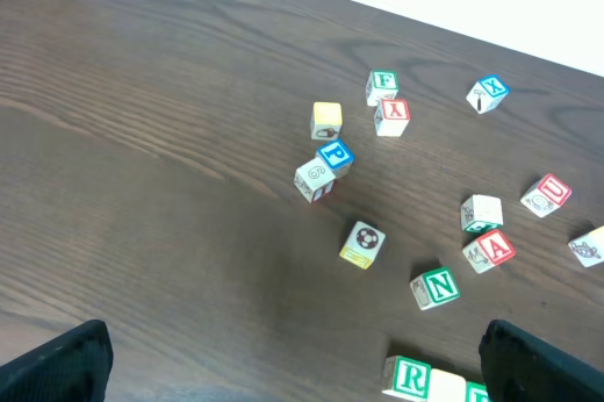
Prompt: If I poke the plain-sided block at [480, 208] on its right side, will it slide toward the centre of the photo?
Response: yes

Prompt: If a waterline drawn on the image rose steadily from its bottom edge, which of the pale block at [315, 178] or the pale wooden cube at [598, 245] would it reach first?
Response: the pale wooden cube

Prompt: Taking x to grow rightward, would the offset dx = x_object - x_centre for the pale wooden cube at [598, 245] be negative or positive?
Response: positive

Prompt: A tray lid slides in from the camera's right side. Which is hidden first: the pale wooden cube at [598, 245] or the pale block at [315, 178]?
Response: the pale wooden cube

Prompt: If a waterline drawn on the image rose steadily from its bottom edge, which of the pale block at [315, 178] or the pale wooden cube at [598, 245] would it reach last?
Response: the pale block

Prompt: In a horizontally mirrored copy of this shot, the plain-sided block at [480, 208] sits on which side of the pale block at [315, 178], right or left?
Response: left

